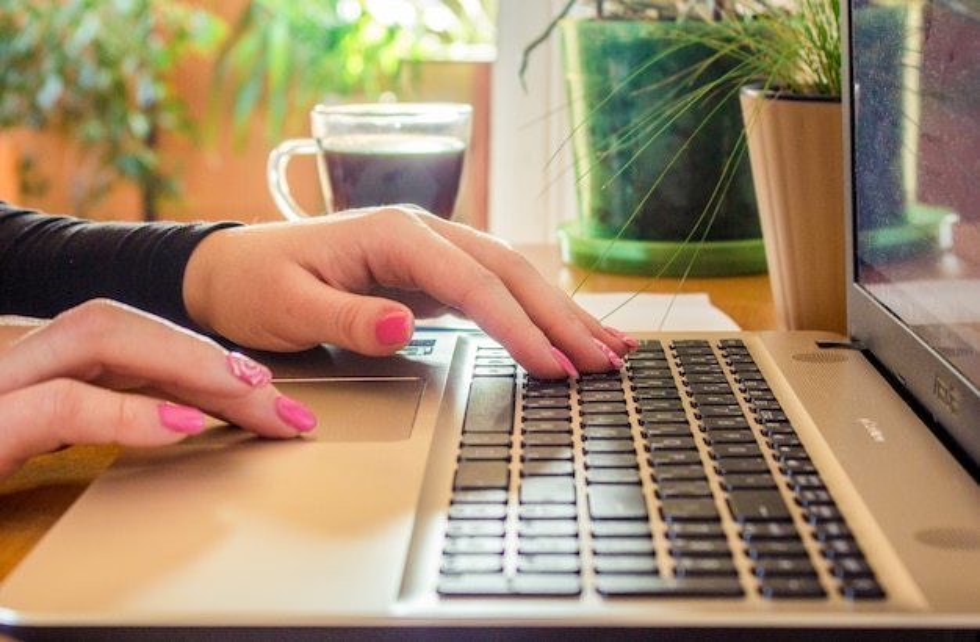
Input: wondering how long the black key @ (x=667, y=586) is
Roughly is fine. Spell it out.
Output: thirty-nine millimetres
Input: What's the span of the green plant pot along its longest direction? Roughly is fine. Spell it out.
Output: one hundred thirty-seven millimetres
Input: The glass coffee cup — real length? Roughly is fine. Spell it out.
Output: ninety-seven millimetres
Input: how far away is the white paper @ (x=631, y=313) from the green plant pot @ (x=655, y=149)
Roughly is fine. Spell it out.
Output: one hundred forty-one millimetres
